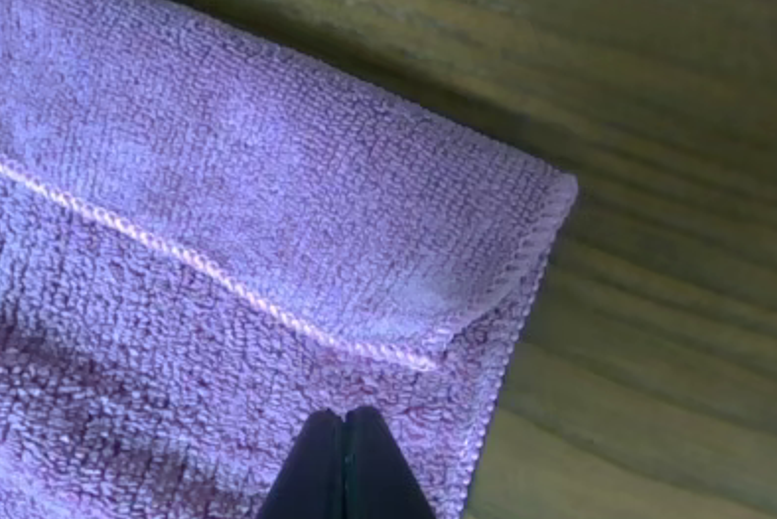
the purple cloth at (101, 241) side-to-side offset relative to the gripper ... 53 millimetres to the left
fingertips to the purple cloth along approach axis ... 58 millimetres
